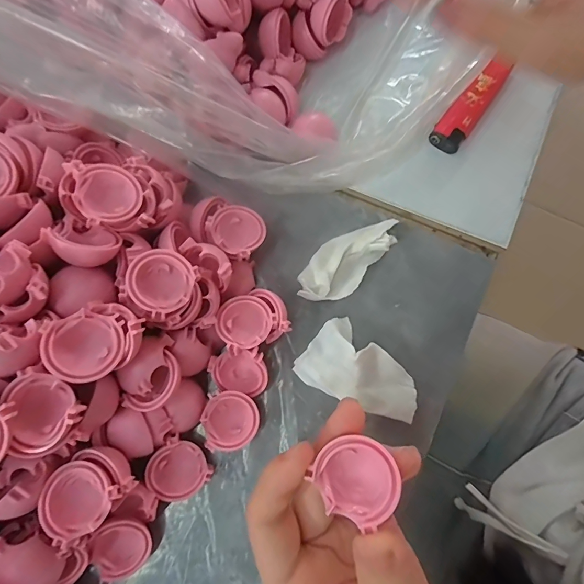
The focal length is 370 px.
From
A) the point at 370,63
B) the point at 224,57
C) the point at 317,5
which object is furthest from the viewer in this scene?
the point at 370,63

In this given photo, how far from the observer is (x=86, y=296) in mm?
168

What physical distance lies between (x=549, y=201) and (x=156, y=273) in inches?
46.86

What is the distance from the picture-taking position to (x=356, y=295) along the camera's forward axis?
0.723 feet

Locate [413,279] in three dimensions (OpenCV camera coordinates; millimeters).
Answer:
(72, -8, 222)

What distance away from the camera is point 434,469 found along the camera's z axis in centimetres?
36.8

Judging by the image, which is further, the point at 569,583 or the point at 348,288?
the point at 569,583

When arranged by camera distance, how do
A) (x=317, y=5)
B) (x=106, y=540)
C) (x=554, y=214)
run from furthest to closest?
(x=554, y=214), (x=317, y=5), (x=106, y=540)

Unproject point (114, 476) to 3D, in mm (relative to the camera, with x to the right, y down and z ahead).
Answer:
(-77, 80, 162)

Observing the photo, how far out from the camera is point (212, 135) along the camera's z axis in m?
0.197

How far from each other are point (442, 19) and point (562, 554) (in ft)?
1.150

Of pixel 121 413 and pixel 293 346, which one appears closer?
pixel 121 413

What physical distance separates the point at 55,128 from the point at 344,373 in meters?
0.200

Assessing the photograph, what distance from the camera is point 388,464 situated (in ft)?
0.420

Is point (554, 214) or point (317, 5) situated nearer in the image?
point (317, 5)

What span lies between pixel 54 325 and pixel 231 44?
0.170 meters

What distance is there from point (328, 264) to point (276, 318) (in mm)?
48

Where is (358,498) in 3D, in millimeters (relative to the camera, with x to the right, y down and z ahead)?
(24, 75, 135)

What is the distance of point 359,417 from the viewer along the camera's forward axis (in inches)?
5.46

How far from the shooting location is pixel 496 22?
0.171 meters

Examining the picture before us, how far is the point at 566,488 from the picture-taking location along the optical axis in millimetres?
292

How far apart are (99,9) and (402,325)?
0.224 metres

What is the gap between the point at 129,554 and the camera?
0.185 m
